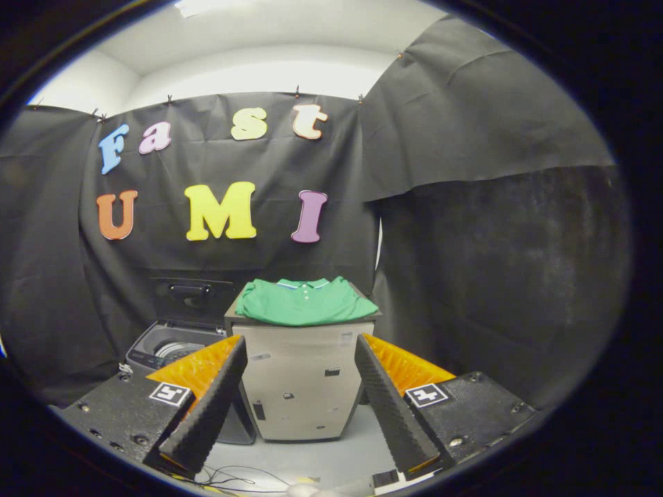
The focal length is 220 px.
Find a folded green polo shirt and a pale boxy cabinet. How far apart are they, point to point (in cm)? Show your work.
Folded green polo shirt: at (304, 301), depth ≈ 54.6 cm
Pale boxy cabinet: at (304, 386), depth ≈ 54.0 cm
Difference across the image ≈ 31.4 cm
Depth difference = 54.6 - 54.0 = 0.6 cm
Straight-line distance = √(difference across the image² + depth difference²) = √(31.4² + 0.6²) = 31.4 cm
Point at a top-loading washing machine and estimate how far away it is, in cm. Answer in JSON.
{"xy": [168, 348], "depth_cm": 66.2}
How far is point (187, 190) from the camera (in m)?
0.96
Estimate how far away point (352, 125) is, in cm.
98.9
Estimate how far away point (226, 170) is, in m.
0.98
